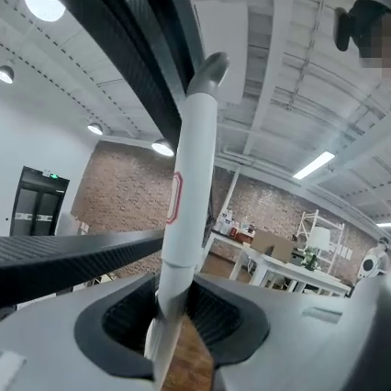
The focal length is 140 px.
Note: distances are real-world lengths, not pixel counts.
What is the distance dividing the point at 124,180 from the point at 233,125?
3.772 m

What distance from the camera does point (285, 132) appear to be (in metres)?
2.608

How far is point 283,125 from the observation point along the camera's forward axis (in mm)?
2455

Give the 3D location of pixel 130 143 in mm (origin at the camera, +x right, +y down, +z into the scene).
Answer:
(-2366, -1986, 4648)

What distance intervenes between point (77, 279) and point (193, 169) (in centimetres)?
11.6

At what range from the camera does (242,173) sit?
392.9 centimetres

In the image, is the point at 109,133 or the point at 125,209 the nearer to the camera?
the point at 125,209

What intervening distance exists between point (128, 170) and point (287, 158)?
4.829 meters

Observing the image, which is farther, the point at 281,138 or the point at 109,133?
the point at 109,133

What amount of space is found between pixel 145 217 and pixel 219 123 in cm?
326.6

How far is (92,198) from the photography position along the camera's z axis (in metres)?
4.471

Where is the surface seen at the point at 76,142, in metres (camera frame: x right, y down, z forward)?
(-4.417, -2.199, 3.967)

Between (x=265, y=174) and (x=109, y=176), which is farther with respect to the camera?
(x=109, y=176)

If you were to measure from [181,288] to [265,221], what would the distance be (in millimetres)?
4081

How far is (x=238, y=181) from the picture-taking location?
394.8cm

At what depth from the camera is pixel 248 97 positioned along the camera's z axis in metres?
2.185

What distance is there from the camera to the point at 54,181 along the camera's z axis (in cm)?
357.8

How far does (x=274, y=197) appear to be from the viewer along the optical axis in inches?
147.56

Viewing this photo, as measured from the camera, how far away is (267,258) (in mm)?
760

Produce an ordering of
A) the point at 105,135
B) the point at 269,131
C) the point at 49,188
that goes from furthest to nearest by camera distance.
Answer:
the point at 105,135
the point at 49,188
the point at 269,131

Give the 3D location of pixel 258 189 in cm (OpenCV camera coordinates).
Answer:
(175.1, -17.7, 384.3)

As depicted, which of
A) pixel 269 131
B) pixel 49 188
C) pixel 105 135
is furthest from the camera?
pixel 105 135

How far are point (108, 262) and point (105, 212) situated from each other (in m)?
5.220
